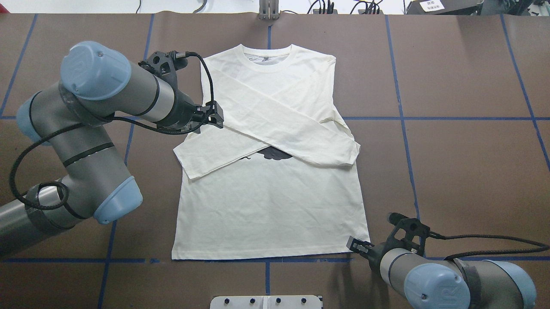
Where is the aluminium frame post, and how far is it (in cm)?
(269, 10), 99.1 cm
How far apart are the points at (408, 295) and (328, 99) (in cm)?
58.7
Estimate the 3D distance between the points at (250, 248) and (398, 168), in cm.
46.6
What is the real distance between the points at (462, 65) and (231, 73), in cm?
75.0
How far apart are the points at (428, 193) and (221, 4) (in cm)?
101.9
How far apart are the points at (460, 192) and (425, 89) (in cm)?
33.0
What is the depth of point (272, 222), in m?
0.788
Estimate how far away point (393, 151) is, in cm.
86.2
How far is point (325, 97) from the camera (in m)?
0.908
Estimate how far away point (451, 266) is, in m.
0.463
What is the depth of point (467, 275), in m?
0.450
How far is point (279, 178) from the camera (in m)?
0.831
